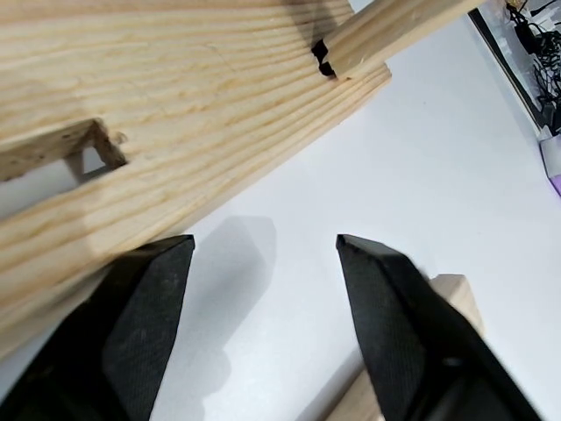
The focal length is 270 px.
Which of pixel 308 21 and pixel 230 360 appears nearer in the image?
pixel 230 360

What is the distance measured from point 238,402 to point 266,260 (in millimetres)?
51

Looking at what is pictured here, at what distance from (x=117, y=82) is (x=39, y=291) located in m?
0.064

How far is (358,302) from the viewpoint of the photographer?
0.084 metres

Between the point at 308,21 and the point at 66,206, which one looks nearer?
the point at 66,206

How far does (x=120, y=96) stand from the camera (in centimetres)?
8.2

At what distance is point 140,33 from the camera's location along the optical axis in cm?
9.1

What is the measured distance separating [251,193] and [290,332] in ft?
0.203

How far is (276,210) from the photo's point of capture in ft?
0.404

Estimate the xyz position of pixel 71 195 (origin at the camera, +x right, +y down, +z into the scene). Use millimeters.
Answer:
(-53, -8, 69)

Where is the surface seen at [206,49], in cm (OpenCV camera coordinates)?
(-2.7, -7.0, 10.5)

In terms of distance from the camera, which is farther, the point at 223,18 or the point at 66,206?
the point at 223,18

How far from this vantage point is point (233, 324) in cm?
9.8

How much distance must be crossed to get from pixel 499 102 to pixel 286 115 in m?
0.398

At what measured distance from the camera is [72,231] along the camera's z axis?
6.8 cm

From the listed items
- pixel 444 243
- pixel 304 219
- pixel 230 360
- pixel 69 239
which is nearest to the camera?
pixel 69 239

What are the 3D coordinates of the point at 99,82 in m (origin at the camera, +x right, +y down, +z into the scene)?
(-0.053, -0.043, 0.080)

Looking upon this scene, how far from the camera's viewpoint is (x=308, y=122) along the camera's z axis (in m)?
0.128

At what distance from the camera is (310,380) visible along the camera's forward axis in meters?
0.108

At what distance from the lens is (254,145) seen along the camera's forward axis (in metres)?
0.107

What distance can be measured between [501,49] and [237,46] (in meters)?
0.611

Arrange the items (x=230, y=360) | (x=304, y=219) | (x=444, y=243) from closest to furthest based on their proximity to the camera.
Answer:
1. (x=230, y=360)
2. (x=304, y=219)
3. (x=444, y=243)

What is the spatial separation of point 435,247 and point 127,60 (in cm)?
19.5
